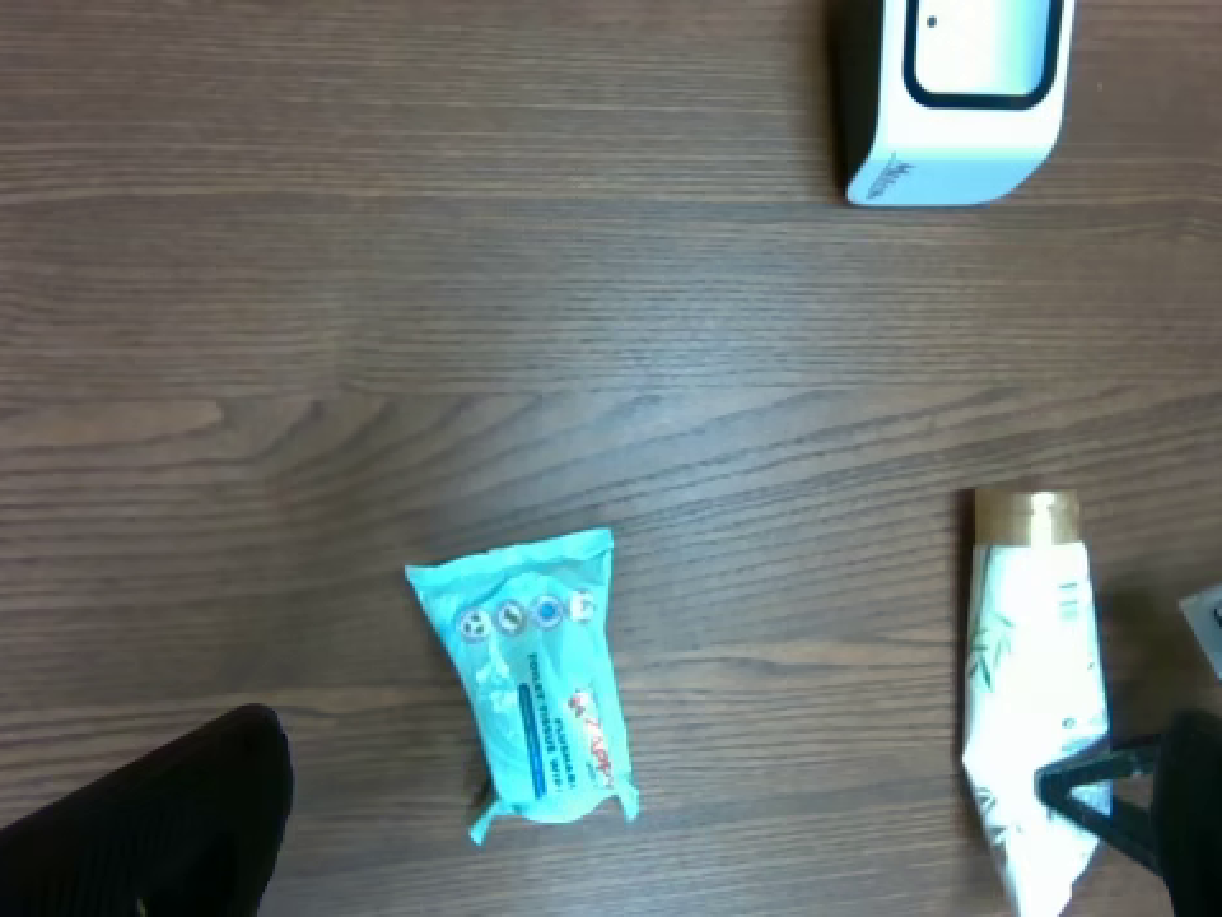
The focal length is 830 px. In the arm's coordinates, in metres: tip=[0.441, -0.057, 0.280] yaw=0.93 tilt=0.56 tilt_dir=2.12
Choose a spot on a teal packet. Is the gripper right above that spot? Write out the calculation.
Teal packet: at (515, 599)
Spot straight below the gripper: (565, 574)
Gap right in the image ≈ -0.021 m
Gap up in the image ≈ -0.011 m
Image right, in the arm's axes = (cos(yaw), sin(yaw)) = (cos(0.93), sin(0.93)) = (0.598, 0.802)
Image up, in the arm's axes = (-sin(yaw), cos(yaw)) = (-0.802, 0.598)
Move = gap right * image right + gap up * image up = -0.021 * (0.598, 0.802) + (-0.011) * (-0.802, 0.598) = (-0.004, -0.023) m
Target = tip + move = (0.441, -0.057) + (-0.004, -0.023) = (0.437, -0.080) m
Distance to move = sqrt((-0.004)^2 + (-0.023)^2) = 0.023 m
Lined up (within 0.02 m)? 0.023 >= 0.02, so no
